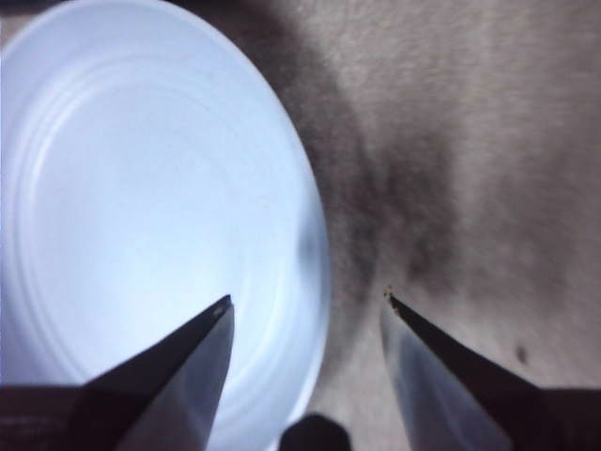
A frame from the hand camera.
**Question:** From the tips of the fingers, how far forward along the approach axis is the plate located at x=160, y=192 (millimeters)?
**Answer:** 68 mm

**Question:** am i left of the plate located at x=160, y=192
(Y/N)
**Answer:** N

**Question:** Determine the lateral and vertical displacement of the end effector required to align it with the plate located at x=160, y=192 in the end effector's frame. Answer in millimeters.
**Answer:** left by 63 mm / up by 20 mm

